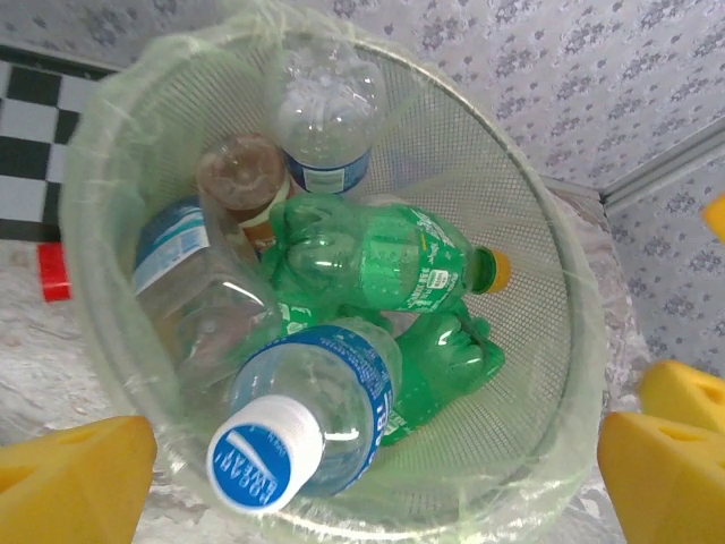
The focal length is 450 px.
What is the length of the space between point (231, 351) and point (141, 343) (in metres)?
0.039

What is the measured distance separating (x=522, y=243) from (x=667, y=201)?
699 mm

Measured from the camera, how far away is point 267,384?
6.51 inches

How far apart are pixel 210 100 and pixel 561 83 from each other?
54.9cm

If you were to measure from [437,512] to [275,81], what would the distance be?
0.224 metres

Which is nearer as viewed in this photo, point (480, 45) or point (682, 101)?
point (480, 45)

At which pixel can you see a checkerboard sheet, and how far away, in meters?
(34, 147), 0.389 meters

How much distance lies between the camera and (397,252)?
234 mm

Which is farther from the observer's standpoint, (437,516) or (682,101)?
(682,101)

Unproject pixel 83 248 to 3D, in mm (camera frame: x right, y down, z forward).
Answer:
(-100, -8, 154)

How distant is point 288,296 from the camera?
0.228 meters

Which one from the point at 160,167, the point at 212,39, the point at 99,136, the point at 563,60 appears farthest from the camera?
the point at 563,60

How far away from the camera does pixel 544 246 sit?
0.285 metres

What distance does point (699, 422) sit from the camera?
0.114m

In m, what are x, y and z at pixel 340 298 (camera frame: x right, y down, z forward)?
(-0.014, 0.014, 0.234)

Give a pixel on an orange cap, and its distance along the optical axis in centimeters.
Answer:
(501,271), 29.2 centimeters

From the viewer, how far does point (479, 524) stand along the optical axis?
17.5cm

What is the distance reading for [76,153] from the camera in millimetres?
163

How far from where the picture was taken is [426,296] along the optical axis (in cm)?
25.0

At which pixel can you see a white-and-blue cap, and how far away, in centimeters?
(303, 410), 14.4 centimeters
